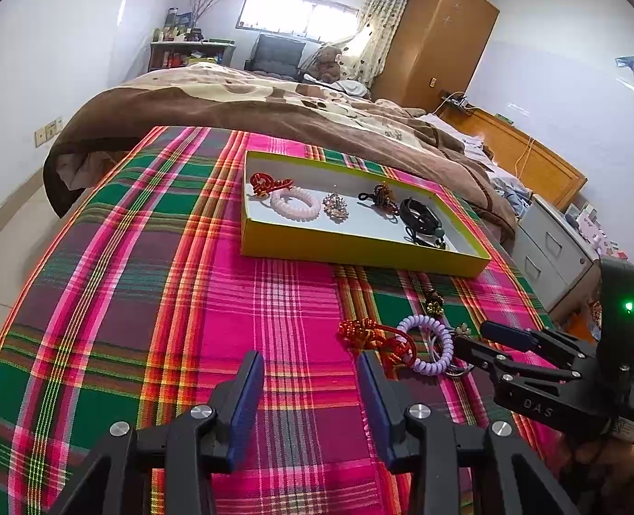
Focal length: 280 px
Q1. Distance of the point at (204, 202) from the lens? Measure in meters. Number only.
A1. 0.257

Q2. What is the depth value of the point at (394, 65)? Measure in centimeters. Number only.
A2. 215.6

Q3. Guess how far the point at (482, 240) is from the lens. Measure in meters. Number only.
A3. 0.416

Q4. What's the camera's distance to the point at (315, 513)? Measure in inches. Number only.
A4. 3.7

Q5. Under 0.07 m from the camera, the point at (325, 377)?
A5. No.

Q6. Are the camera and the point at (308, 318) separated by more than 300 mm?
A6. No.

